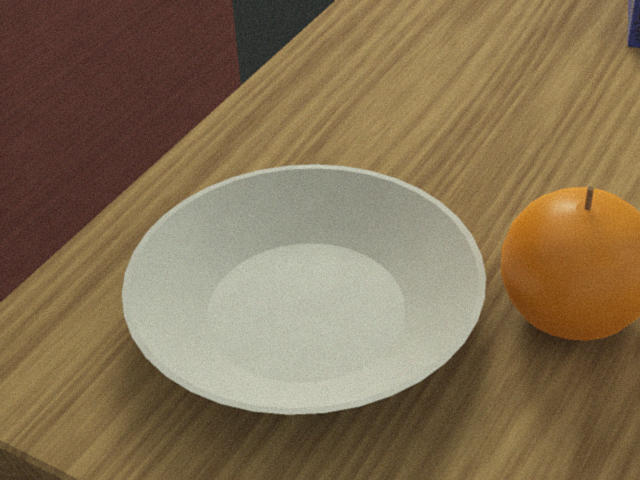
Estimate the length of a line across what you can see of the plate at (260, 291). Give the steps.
Real size ~ 15.2 cm
Endpoints: (122, 298), (485, 280)
Apparent size = sqrt((485 - 122)**2 + (298 - 280)**2) = 363 px
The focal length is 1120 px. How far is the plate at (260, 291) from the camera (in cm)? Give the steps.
Distance from the camera = focal length * real size / apparent size = 1120 * 15.2 / 363 = 46.9 cm
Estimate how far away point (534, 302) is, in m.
0.447
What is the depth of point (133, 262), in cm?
48.5
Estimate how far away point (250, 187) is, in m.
0.526
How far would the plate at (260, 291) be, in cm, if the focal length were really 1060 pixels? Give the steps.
Distance from the camera = focal length * real size / apparent size = 1060 * 15.2 / 363 = 44.4 cm
